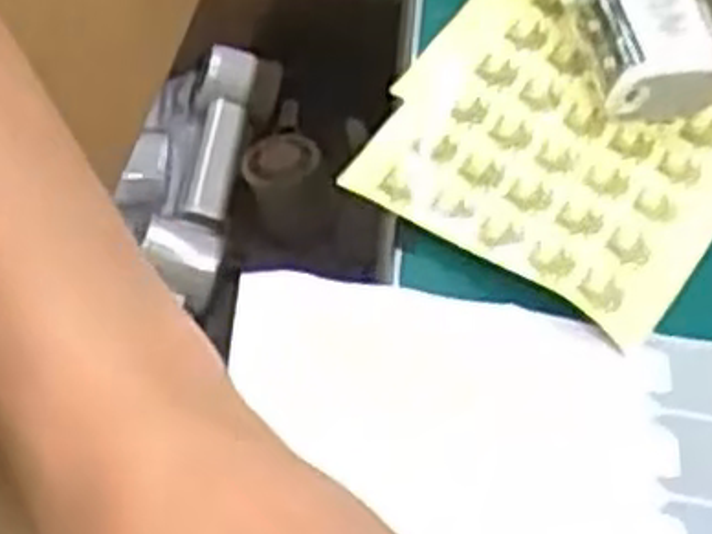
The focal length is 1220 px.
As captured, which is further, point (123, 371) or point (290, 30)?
point (290, 30)

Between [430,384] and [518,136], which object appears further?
[518,136]

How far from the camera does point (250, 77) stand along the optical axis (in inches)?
36.70

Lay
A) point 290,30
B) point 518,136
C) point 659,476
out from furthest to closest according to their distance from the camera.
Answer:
point 290,30, point 518,136, point 659,476

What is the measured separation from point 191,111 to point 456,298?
0.589m

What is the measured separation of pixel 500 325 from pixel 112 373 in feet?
0.557

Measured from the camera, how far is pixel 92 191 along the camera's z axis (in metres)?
0.252

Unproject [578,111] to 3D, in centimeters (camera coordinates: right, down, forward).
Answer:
(7.4, -5.3, 42.0)

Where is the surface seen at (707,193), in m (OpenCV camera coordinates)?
(0.112, -0.024, 0.409)

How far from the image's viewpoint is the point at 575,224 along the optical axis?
1.274 ft

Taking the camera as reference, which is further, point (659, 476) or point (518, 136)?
point (518, 136)

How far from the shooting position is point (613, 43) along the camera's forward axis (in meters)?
0.425

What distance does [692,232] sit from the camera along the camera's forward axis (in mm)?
398

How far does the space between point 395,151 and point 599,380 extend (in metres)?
0.096

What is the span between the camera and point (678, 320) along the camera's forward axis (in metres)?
0.380

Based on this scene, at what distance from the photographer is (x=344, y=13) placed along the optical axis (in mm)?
895

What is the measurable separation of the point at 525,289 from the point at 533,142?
63 millimetres

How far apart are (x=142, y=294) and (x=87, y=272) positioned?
0.012 m

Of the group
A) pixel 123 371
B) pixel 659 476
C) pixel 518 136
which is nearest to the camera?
pixel 123 371

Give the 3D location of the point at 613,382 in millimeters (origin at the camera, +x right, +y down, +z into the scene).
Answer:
(73, 33, 363)

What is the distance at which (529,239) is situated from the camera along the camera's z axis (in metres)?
0.380

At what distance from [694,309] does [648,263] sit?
0.019 m

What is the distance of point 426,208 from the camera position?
0.385m
